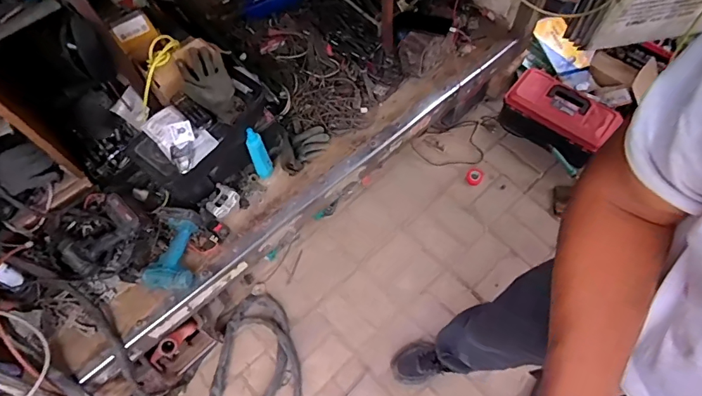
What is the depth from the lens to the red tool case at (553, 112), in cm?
159.1
